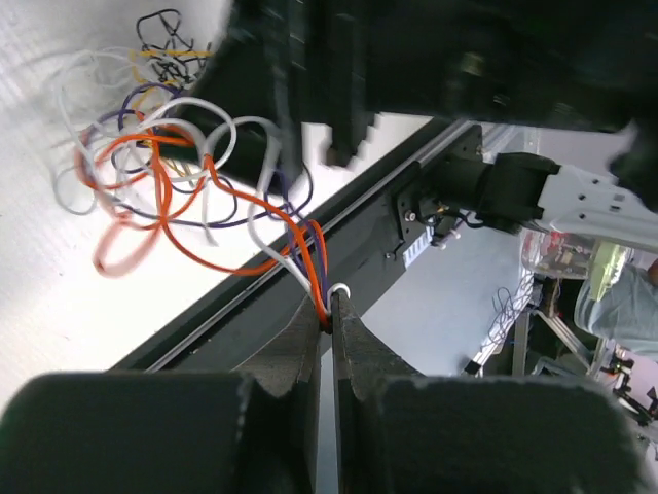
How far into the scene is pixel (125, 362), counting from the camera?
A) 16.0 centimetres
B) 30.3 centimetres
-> B)
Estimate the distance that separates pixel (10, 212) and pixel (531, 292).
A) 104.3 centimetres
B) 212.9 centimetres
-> A)
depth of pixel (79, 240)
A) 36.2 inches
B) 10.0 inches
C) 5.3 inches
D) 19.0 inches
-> B)
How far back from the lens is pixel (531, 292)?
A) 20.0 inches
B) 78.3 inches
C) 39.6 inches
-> C)
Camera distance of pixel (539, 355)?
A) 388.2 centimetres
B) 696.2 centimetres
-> A)
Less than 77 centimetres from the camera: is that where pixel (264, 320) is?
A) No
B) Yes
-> B)
